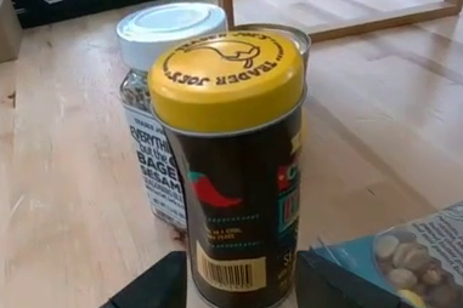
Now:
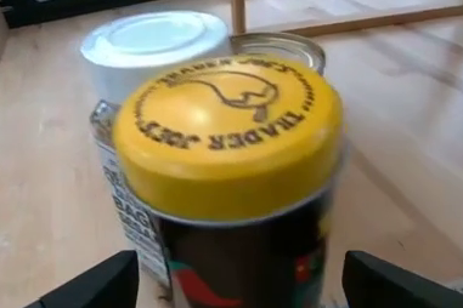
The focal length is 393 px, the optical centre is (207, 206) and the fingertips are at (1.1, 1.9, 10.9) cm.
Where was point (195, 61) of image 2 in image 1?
[201, 35]
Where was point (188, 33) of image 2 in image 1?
[196, 17]
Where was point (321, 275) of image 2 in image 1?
[296, 189]
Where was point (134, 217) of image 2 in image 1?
[154, 168]
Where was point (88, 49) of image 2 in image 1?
[122, 31]
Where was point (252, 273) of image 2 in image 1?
[247, 176]
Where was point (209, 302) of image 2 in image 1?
[217, 203]
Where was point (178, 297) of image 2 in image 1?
[192, 208]
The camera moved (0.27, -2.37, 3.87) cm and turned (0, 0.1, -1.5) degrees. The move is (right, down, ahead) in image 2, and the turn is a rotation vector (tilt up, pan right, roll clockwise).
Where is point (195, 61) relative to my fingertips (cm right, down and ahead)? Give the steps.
In image 1: (201, 35)
Lens distortion: small
Without the rotation = (201, 35) rotated by (0, -0.1, 1.5) degrees = (205, 35)
Shift in y = 35 - 61 = -26 px
Pixels from centre = 35 - 206 = -171 px
Depth = (focal length * move down - pixels from centre * move ahead) / shift = (393 * (-2.37) - (-171) * 3.87) / (-26) = (-931.41 - (-661.77)) / (-26) = -269.64 / (-26) = 10.4 cm
Right of the camera = (x - centre x) * depth / focal length = (195 - 207) * 10.4 / 393 = -0.3 cm
Down from the camera = (y - centre y) * depth / focal length = (61 - 206) * 10.4 / 393 = -3.8 cm
From the fingertips = (right, down, depth) - fingertips = (-0.3, -3.8, 10.4) - (1.1, 1.9, 10.9) = (-1.4, -5.7, -0.5) cm
Would the fingertips close on that exact spot? no
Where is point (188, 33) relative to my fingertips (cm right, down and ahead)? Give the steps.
In image 1: (196, 17)
Lens distortion: small, but the point shifts too little to triangulate reliably
Depth by eye: about 11.4 cm
Right of the camera = (x - centre x) * depth / focal length = (188 - 207) * 11.4 / 393 = -0.6 cm
Down from the camera = (y - centre y) * depth / focal length = (33 - 206) * 11.4 / 393 = -5.0 cm
From the fingertips = (right, down, depth) - fingertips = (-0.6, -5.0, 11.4) - (1.1, 1.9, 10.9) = (-1.7, -6.9, 0.5) cm
Would the fingertips close on that exact spot? no
